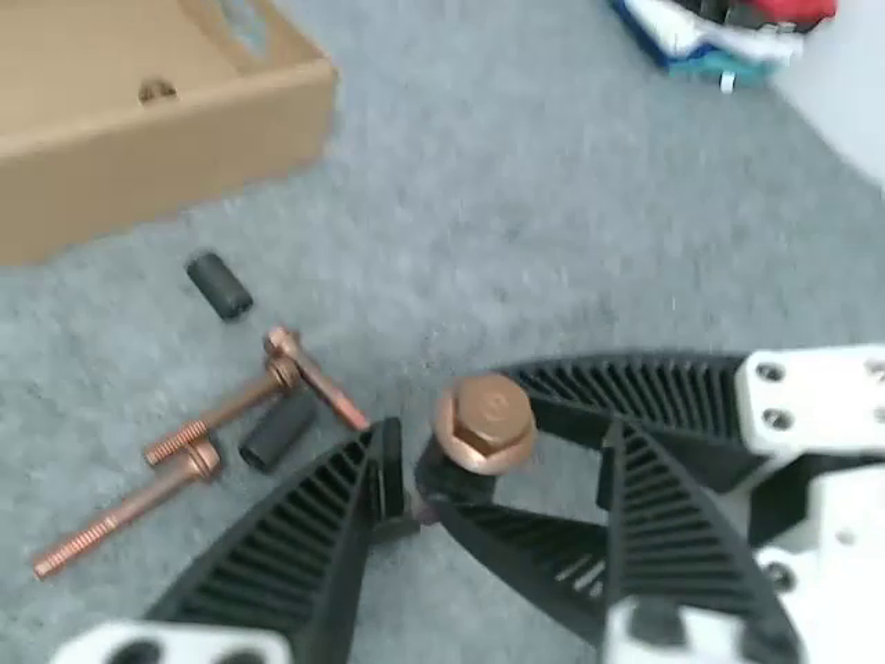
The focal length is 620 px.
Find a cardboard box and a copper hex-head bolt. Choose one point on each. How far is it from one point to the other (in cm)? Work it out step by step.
Cardboard box: at (143, 107), depth ≈ 27.7 cm
Copper hex-head bolt: at (484, 428), depth ≈ 12.4 cm
Gap in the image plane ≈ 18.3 cm
Depth gap = 27.7 - 12.4 = 15.3 cm
Distance = √(gap in the image plane² + depth gap²) = √(18.3² + 15.3²) = 23.9 cm
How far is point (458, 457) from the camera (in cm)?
12.7
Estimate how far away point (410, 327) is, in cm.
34.5
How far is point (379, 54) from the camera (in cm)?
46.9
